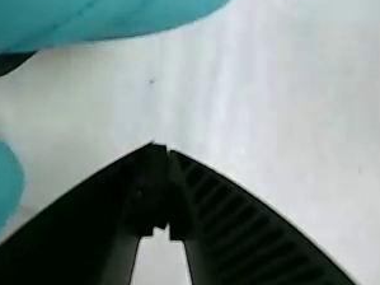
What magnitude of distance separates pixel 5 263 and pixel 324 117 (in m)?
0.10

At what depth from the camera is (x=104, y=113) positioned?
0.16 metres

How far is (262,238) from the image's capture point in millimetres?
100

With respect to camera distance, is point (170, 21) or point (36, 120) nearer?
point (170, 21)

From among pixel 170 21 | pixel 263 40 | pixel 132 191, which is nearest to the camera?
pixel 170 21

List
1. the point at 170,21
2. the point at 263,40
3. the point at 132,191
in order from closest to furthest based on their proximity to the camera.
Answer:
the point at 170,21, the point at 132,191, the point at 263,40

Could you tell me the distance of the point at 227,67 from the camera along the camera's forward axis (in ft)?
0.50

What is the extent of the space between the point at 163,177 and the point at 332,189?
0.209 feet

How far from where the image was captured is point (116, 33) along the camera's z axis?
0.300 feet

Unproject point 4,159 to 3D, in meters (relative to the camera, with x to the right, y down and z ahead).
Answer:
(-0.050, 0.005, 0.158)

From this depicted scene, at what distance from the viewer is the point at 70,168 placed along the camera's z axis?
6.65 inches

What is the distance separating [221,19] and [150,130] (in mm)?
37

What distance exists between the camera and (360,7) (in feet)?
0.47

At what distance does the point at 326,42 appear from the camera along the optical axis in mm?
149

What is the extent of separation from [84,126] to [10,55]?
0.094ft

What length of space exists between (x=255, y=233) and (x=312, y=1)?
0.07 metres

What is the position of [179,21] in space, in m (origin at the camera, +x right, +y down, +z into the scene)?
(-0.002, -0.019, 0.091)

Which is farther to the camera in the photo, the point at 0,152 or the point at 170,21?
the point at 0,152

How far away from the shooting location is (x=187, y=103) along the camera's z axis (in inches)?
6.23

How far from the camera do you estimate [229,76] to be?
15.4cm

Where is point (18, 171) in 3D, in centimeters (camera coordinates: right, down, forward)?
(-4.8, 0.8, 16.4)

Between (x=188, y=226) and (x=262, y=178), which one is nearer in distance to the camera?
(x=188, y=226)
